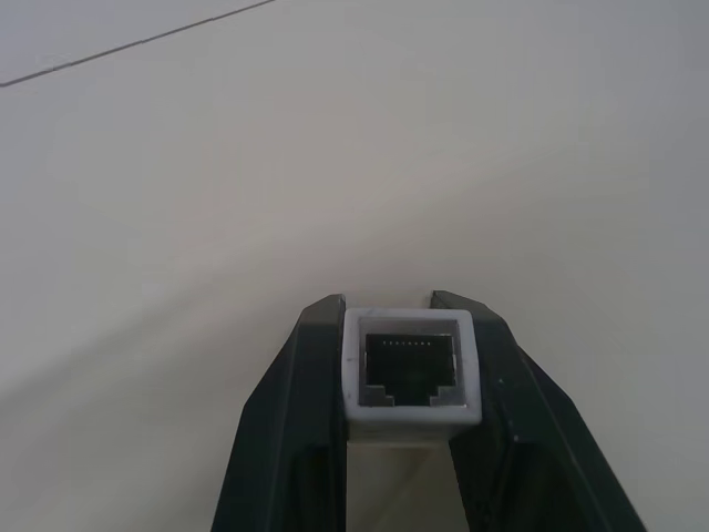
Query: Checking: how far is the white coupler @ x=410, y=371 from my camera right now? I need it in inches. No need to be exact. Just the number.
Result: 3
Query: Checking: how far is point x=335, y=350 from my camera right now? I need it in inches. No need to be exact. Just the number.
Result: 3
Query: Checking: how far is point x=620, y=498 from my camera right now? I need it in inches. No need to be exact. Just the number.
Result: 2
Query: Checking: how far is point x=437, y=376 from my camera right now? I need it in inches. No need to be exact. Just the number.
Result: 3
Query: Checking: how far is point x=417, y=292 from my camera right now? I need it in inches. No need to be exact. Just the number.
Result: 4
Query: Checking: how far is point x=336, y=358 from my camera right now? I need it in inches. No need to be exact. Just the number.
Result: 3
